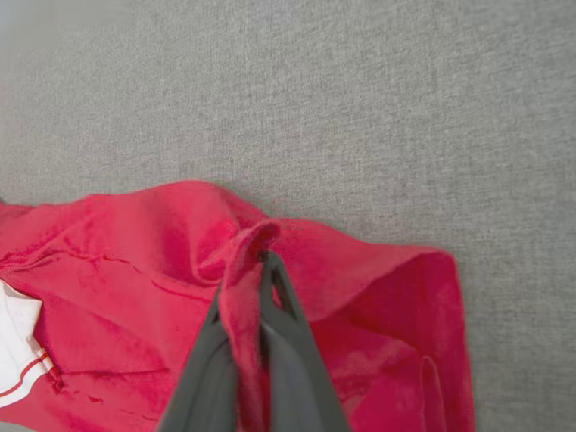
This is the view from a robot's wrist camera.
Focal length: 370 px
From the camera, how far is pixel (76,282), in cm? Answer: 20.3 centimetres.
From the camera, how far is pixel (299,327), in cm? Answer: 7.3 centimetres.
From the camera, how far is pixel (166,264), in cm? Answer: 16.2 centimetres.
From the camera, how far is pixel (488,302), in cm? Answer: 13.1 centimetres.
From the camera, how far is pixel (151,405), in cm? Answer: 18.2 centimetres.
